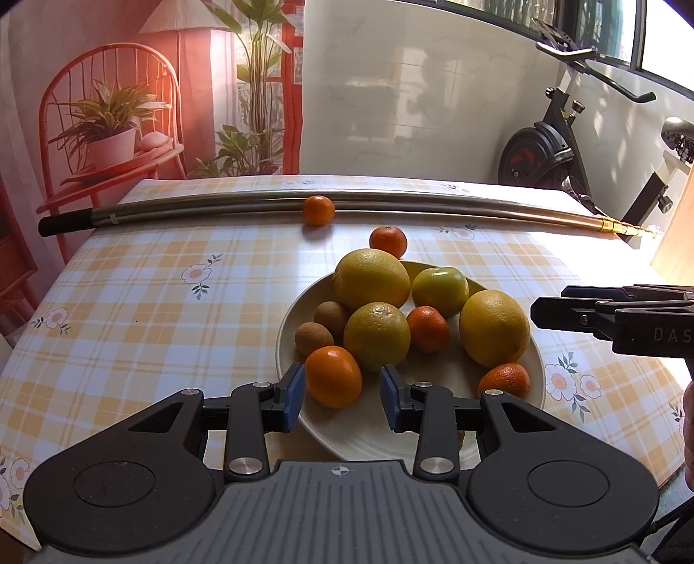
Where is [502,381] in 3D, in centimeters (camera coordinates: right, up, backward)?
(10.4, -5.7, -18.5)

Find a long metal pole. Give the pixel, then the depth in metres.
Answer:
(433, 203), 0.410 metres

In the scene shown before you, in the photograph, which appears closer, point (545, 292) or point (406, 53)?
point (545, 292)

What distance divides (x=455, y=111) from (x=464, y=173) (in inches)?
13.12

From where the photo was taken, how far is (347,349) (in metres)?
0.209

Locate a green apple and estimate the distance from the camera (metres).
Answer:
(440, 292), 0.242 metres

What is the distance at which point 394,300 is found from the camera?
238 mm

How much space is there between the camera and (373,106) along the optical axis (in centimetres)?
125.7

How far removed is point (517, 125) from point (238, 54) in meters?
1.342

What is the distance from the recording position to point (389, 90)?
1.212 meters

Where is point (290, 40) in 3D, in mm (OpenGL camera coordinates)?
(-172, 865, -855)

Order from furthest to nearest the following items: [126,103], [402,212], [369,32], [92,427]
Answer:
[369,32], [126,103], [402,212], [92,427]

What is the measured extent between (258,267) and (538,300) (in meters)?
0.250

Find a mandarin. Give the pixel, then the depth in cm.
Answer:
(334,376), 18.6 cm

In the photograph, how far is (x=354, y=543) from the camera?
0.130 ft

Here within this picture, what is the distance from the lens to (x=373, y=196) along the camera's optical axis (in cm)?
39.9

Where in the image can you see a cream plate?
(399, 428)

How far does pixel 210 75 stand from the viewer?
727mm

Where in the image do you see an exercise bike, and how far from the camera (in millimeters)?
[546,147], 1016 millimeters

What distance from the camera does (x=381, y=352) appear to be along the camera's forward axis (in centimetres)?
20.3

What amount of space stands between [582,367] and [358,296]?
0.221 m

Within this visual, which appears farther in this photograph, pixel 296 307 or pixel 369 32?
pixel 369 32
